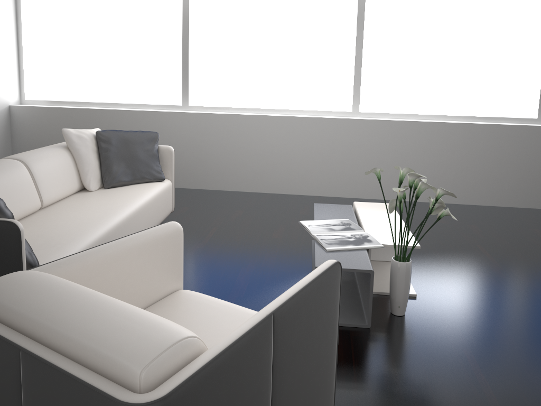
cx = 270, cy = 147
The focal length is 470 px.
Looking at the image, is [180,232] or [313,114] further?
[313,114]

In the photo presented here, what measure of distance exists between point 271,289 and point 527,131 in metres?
3.46

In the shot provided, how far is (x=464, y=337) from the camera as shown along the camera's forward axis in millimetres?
2338

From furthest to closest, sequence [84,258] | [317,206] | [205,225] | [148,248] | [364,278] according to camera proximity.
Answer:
1. [205,225]
2. [317,206]
3. [364,278]
4. [148,248]
5. [84,258]

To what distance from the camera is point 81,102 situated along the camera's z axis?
5545mm

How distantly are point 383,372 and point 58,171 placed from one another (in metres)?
2.51

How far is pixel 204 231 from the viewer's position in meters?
3.85

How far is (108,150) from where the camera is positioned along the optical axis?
373cm

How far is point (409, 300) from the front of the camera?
2.72 metres

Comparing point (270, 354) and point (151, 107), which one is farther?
point (151, 107)

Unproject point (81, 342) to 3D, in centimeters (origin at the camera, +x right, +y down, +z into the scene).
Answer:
(-40, 41, 99)

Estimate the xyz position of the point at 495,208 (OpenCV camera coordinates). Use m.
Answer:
(2.35, 0.64, 4.86)

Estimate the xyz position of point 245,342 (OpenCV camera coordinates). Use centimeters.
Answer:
(-6, 46, 109)

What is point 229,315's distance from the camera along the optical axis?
1.73 metres

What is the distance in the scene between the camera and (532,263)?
3.35 m

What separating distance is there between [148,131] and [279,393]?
3.07m

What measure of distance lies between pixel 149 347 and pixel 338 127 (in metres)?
4.22

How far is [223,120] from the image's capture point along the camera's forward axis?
516 cm

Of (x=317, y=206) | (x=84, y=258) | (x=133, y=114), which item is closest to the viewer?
(x=84, y=258)

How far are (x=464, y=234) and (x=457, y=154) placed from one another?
1.21 m

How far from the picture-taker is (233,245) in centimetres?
353

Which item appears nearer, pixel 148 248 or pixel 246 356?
pixel 246 356

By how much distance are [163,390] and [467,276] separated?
8.89ft
